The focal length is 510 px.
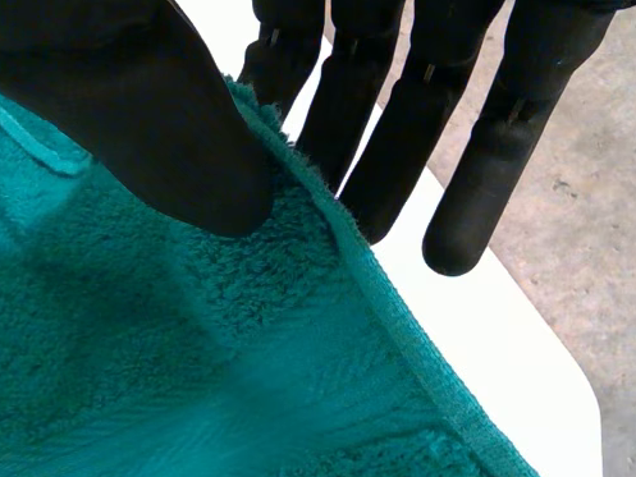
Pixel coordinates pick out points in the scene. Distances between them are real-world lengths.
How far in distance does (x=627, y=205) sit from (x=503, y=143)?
0.512 meters

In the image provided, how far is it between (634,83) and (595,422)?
14.16 inches

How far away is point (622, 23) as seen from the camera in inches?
19.89

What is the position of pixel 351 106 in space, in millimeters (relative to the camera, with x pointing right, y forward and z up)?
(9, 135, 35)

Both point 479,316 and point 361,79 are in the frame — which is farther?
point 479,316

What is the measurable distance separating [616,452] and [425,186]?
0.417 meters

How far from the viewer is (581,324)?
0.605 m

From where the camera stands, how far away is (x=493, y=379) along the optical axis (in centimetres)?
42.9

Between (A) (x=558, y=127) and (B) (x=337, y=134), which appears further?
(A) (x=558, y=127)

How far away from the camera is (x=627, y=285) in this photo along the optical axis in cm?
57.1

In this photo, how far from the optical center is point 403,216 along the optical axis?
1.609 ft

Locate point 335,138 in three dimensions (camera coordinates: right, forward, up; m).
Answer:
(0.005, 0.136, 0.027)

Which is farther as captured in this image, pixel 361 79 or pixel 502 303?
pixel 502 303

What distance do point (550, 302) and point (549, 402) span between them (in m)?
0.157

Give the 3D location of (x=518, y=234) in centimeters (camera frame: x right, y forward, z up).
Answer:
(23.8, 60.7, 0.4)

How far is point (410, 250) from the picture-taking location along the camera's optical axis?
458 millimetres

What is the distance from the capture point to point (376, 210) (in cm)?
13.4

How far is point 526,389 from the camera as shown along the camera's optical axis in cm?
46.9

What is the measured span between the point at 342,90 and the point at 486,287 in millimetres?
458

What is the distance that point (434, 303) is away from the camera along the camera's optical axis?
0.430m
